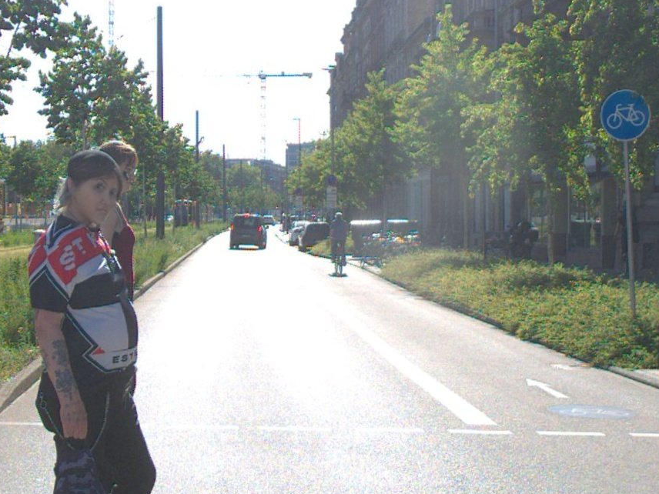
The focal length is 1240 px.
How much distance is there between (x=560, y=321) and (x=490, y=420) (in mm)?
7838

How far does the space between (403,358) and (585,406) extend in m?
3.97

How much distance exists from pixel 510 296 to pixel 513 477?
14.3 meters

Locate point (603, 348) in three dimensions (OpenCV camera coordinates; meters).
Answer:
(3.23, 1.15, 14.94)

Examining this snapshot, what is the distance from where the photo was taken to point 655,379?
1318 centimetres

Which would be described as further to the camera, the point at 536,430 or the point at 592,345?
the point at 592,345

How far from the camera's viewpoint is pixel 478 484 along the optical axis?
7.53 m

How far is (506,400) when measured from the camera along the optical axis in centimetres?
1131

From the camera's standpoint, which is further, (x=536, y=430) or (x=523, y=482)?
(x=536, y=430)

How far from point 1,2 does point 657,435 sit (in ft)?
32.6

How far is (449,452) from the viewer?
28.5ft

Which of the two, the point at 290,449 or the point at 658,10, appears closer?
the point at 290,449

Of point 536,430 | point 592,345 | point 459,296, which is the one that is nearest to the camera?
point 536,430

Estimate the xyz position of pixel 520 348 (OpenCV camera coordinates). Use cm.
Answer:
(250, 127, 1652)

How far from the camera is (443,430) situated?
9476 millimetres

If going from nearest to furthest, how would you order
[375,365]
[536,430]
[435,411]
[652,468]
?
[652,468]
[536,430]
[435,411]
[375,365]

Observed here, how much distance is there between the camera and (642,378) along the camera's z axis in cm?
1349

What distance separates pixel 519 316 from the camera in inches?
752

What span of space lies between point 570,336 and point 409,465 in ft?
29.2

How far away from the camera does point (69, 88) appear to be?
2549cm

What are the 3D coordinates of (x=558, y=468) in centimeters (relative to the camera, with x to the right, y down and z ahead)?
(145, 135, 805)

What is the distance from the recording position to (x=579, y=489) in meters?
7.52

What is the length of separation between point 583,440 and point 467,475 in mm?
1698
